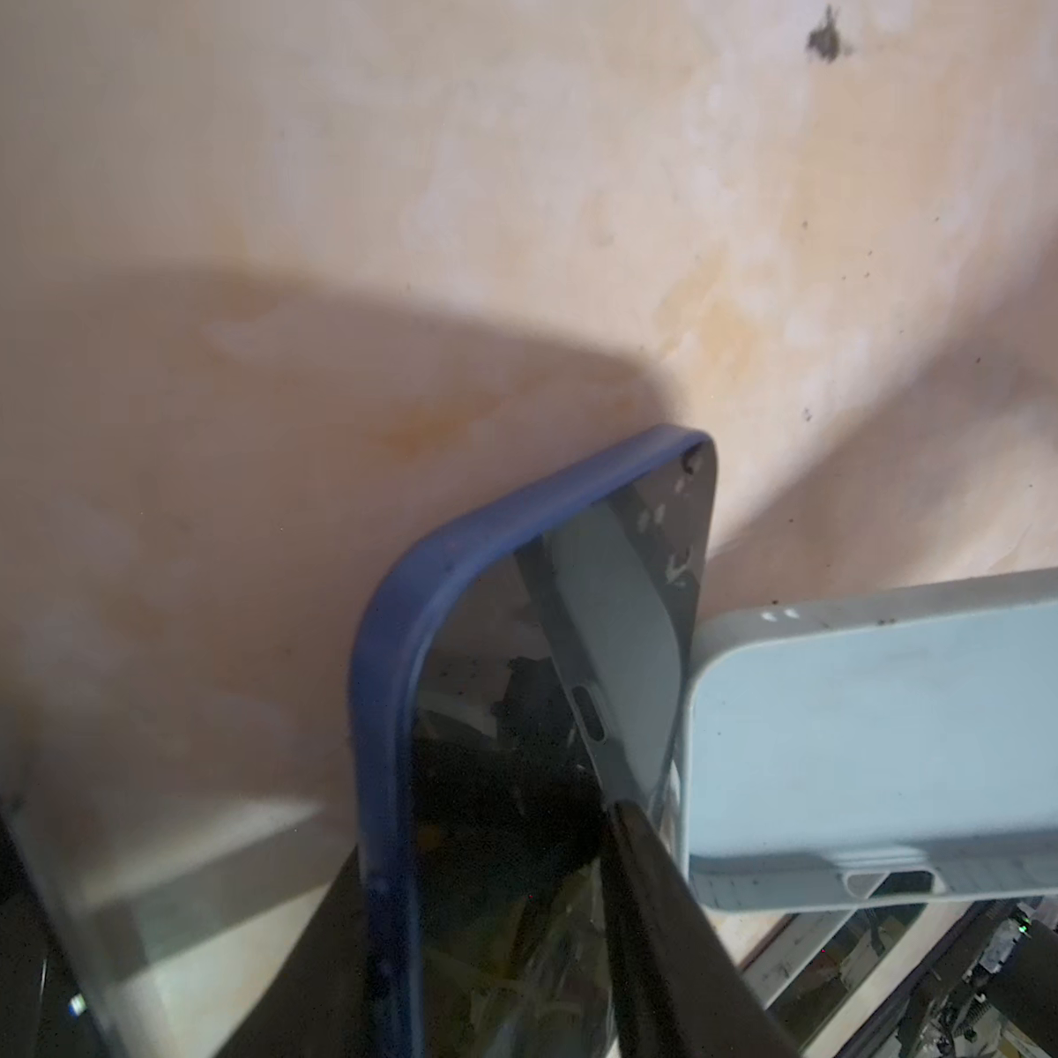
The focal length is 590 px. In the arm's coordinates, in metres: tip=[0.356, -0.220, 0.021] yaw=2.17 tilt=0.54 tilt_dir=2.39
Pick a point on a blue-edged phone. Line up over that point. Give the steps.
Blue-edged phone: pixel (474, 923)
Going straight down, the gripper lands at: (499, 845)
Error right in the image ≈ -0.011 m
Error up in the image ≈ 0.004 m
Image right, in the arm's axes = (cos(yaw), sin(yaw)) = (cos(2.17), sin(2.17)) = (-0.564, 0.826)
Image up, in the arm's axes = (-sin(yaw), cos(yaw)) = (-0.826, -0.564)
Move = error right * image right + error up * image up = -0.011 * (-0.564, 0.826) + 0.004 * (-0.826, -0.564) = (0.003, -0.011) m
Target = tip + move = (0.356, -0.220) + (0.003, -0.011) = (0.359, -0.231) m
Length of the move = sqrt(0.003^2 + (-0.011)^2) = 0.011 m
Already lined up (within 0.02 m)? 0.011 < 0.02, so yes
